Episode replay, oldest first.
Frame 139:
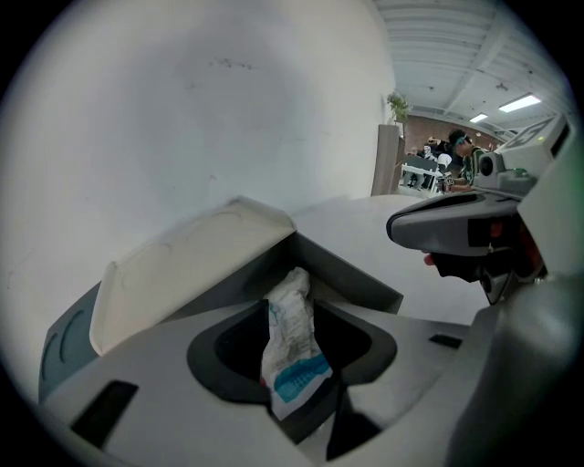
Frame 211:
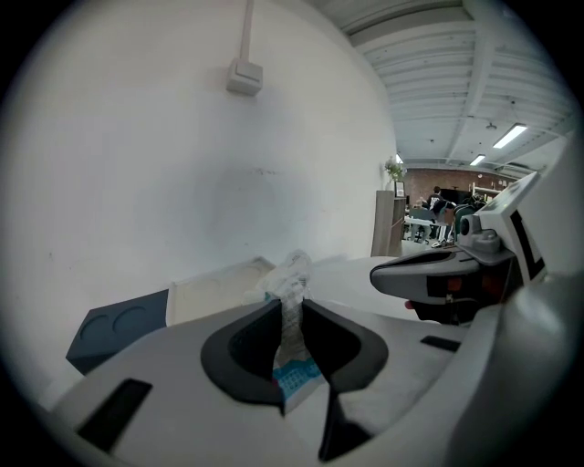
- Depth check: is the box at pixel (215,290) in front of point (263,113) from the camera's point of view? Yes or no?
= yes
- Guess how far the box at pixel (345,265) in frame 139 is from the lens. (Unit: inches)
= 5.1
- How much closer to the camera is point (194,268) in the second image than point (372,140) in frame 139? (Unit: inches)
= 14.2
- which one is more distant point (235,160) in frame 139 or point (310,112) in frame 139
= point (310,112) in frame 139
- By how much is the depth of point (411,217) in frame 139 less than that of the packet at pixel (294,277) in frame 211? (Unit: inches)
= 1.3
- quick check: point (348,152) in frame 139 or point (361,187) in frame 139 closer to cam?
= point (348,152) in frame 139
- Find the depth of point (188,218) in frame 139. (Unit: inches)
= 7.2
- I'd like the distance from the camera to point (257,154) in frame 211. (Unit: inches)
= 12.8
